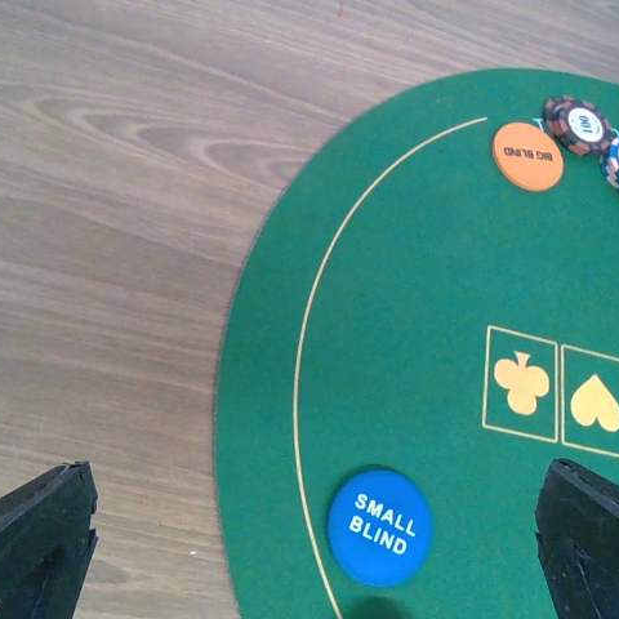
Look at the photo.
The sideways direction that takes the gripper toward the orange disc is right.
The gripper lines up with the blue chip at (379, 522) by moving to the right.
The blue chip is the target; the vertical direction the orange disc needs to travel in the image is down.
